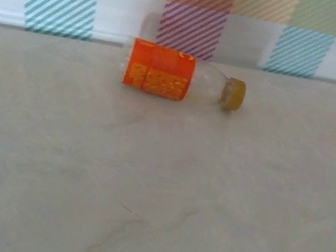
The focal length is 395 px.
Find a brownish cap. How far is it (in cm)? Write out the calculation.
Pixel: (233, 94)
Opposite edges: (227, 111), (238, 79)
Apparent size = sqrt((238 - 227)^2 + (111 - 79)^2) = 34 px
Physical size ≈ 4.2 cm
Depth = focal length * physical size / apparent size = 395 * 4.2 / 34 = 48.8 cm
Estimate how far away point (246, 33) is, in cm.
56.6
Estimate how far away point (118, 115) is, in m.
0.46
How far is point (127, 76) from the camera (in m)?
0.46
